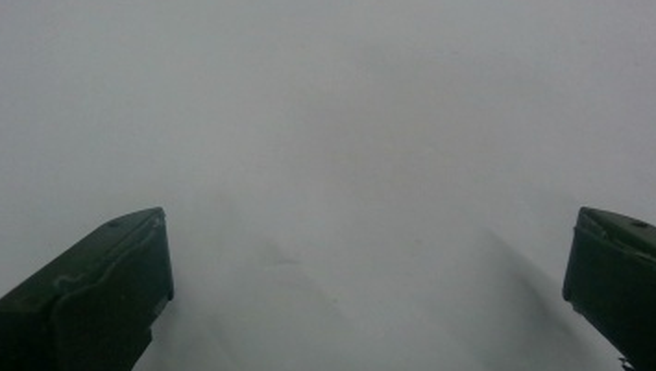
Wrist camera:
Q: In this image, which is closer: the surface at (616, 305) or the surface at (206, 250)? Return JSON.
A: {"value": "surface at (616, 305)"}
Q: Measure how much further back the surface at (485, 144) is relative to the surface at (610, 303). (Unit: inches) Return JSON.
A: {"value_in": 2.0}
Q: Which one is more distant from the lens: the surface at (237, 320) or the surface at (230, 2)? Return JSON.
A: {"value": "surface at (230, 2)"}
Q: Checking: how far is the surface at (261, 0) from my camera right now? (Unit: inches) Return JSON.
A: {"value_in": 6.2}
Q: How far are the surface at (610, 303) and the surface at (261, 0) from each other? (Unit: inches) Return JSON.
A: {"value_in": 5.9}
